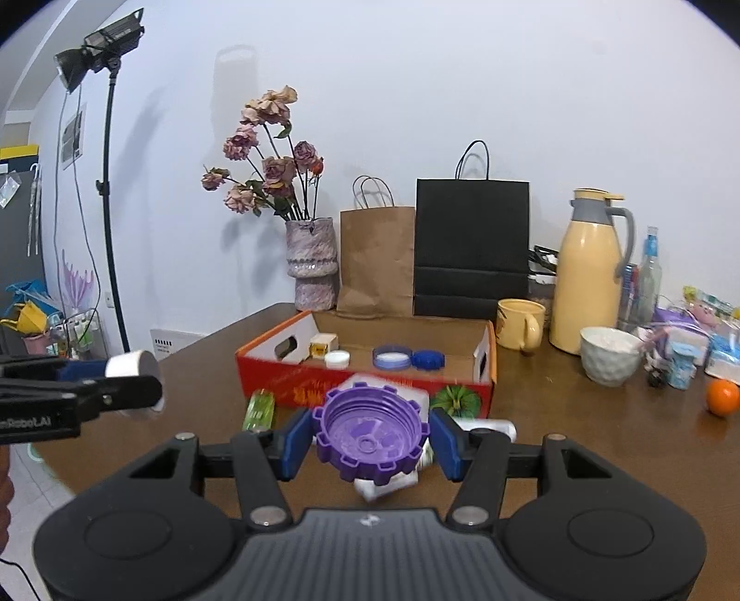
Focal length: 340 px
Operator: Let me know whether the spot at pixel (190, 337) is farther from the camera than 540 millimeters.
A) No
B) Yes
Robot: B
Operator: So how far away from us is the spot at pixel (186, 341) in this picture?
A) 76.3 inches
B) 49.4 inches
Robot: B
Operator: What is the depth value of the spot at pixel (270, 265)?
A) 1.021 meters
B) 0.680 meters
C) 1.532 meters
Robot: A
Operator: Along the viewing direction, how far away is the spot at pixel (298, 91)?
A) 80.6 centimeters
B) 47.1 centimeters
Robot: A
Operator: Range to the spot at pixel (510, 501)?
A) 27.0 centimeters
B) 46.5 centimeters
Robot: A
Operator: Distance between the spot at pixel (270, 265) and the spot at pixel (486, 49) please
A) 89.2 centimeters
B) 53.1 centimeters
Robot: A
